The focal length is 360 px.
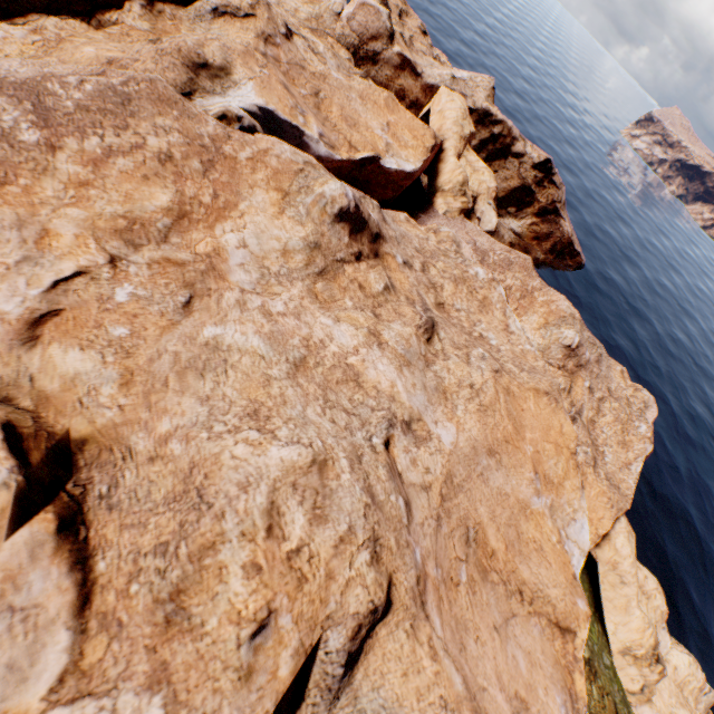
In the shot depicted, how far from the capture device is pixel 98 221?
48.4ft

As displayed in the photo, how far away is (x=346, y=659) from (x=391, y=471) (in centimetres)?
619

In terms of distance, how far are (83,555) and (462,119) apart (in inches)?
2054

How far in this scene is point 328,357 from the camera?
55.8ft

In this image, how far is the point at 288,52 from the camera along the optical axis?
3108cm

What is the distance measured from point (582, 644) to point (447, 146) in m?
44.8

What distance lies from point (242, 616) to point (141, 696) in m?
2.65

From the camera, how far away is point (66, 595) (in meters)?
9.36

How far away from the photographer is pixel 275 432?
42.4 feet

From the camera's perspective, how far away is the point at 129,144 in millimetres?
16656

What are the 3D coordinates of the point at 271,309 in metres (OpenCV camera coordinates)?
(-4.18, -2.32, 17.50)

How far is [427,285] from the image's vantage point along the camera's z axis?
25562mm

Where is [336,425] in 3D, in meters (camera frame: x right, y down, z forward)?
(-0.85, 2.82, 14.67)

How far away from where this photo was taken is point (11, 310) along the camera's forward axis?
40.3 feet

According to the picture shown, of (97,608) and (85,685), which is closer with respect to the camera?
(85,685)

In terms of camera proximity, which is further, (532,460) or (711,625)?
(711,625)

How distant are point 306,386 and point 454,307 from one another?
49.0ft

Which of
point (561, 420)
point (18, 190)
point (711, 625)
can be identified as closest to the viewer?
point (18, 190)

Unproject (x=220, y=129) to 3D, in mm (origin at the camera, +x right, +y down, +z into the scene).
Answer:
(-7632, -12679, 19938)

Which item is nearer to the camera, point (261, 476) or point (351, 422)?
point (261, 476)

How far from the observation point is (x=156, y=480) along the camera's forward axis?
11.4 metres

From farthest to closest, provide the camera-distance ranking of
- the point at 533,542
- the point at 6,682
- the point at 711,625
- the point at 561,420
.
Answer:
the point at 711,625
the point at 561,420
the point at 533,542
the point at 6,682

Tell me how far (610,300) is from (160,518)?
77.6 m
